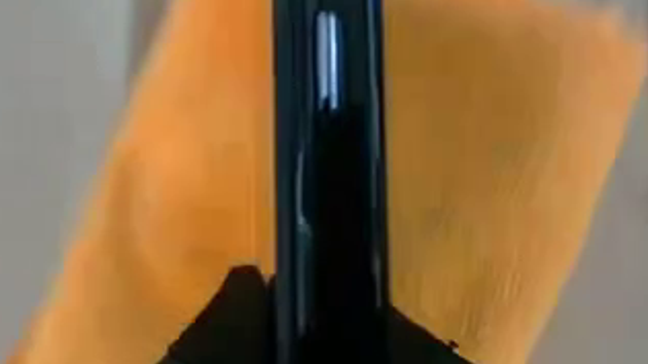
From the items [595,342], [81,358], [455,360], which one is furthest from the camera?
[595,342]

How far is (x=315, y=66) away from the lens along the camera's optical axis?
7.9 centimetres

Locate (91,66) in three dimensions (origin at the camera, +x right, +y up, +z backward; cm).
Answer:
(-6.2, 3.1, -17.0)

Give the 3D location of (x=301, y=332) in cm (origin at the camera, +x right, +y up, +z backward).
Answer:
(-0.3, -1.8, -7.9)

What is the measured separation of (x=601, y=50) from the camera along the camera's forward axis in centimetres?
14.1

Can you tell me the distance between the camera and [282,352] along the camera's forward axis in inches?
3.13

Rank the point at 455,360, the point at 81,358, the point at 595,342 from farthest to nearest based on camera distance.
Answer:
the point at 595,342
the point at 81,358
the point at 455,360

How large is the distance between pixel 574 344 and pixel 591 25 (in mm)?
72

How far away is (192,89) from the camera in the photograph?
0.145m

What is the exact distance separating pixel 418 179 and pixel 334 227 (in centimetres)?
5.8

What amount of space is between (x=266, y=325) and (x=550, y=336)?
0.099m

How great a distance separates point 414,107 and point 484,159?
1.7cm

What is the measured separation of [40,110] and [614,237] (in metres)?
0.145

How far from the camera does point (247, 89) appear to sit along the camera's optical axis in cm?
14.5

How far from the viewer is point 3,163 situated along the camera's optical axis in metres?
0.166

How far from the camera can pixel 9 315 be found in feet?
0.524

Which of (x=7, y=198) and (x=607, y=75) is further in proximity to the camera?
(x=7, y=198)

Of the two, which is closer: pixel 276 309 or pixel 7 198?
pixel 276 309

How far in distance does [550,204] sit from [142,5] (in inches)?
4.38

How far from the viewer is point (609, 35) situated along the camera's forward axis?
14.2 cm

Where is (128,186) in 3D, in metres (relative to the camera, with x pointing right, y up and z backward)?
(-0.042, -0.001, -0.140)

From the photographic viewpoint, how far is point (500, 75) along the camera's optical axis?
0.138 meters

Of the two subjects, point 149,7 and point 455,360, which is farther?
point 149,7
